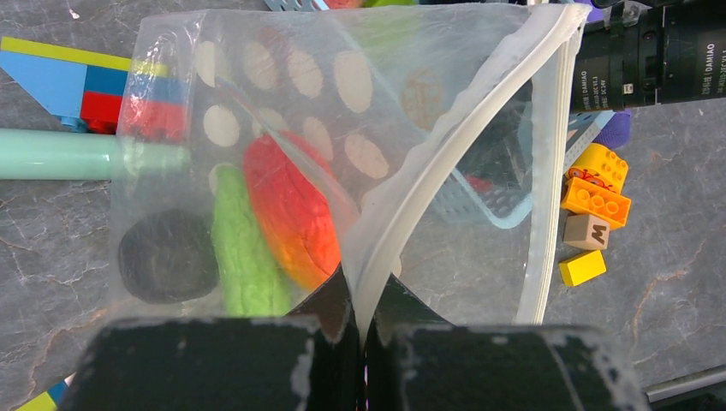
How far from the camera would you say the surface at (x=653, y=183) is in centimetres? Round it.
46 centimeters.
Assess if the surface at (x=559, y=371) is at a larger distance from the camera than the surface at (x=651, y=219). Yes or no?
No.
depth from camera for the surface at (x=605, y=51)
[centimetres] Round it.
22 centimeters.
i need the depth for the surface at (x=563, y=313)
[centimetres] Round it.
38 centimeters.
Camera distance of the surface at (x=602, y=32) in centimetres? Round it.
22 centimeters.
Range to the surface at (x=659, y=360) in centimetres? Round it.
42 centimeters.
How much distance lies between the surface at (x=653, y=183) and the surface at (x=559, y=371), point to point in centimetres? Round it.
54 centimeters.
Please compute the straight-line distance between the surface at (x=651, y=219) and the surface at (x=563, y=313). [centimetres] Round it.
18 centimeters.
